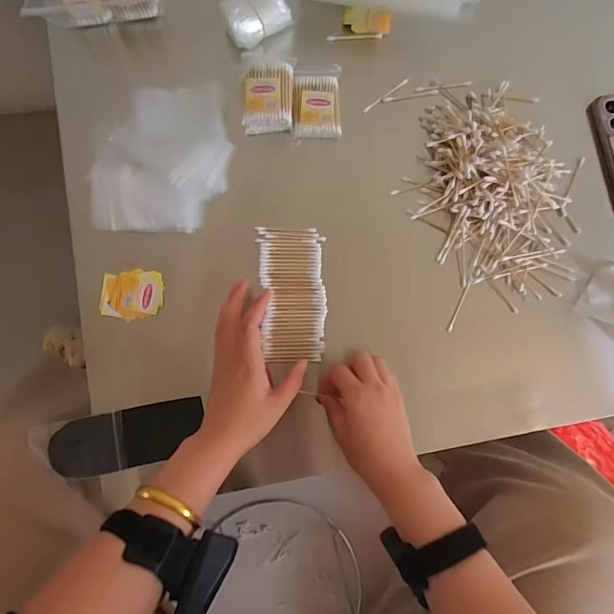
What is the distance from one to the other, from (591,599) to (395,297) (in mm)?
336

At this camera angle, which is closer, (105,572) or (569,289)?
(105,572)

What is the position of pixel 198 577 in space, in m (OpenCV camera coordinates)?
(-0.086, 0.214, 0.336)

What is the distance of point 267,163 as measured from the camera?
505mm

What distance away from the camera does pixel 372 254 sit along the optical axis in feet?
1.68

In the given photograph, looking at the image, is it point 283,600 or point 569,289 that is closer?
point 569,289

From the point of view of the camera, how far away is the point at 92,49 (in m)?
0.52

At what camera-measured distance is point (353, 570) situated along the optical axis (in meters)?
0.86

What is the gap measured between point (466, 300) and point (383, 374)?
145 millimetres

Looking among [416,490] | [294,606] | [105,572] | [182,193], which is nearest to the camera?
[105,572]

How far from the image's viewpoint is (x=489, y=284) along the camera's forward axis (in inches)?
19.74

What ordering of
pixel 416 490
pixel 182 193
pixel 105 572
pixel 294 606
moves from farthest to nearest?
pixel 294 606, pixel 182 193, pixel 416 490, pixel 105 572

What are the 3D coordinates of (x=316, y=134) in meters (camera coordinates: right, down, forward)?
(0.012, -0.205, 0.503)

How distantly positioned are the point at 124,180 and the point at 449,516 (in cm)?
48.1

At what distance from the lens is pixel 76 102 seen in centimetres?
49.7

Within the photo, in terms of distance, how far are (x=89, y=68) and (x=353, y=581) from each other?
98.0 cm

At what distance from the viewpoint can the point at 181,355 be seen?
1.557 ft

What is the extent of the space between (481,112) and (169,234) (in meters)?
0.39

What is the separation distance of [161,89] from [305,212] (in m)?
0.23

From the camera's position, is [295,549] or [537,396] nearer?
[537,396]

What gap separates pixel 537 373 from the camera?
0.49 m

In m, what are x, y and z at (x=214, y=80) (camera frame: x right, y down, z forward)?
(-0.116, -0.284, 0.532)

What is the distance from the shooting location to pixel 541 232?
511mm
